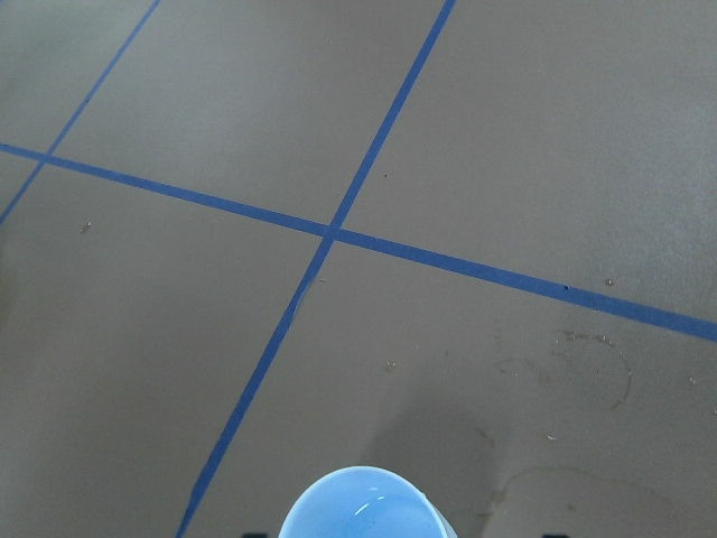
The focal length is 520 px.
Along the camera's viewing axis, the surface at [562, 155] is 353 millimetres out.
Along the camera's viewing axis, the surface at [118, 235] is 479 millimetres out.
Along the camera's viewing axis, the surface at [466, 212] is 359 millimetres out.
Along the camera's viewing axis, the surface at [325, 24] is 509 millimetres out.
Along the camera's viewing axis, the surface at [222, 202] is 450 millimetres out.
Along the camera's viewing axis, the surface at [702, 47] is 351 millimetres out.
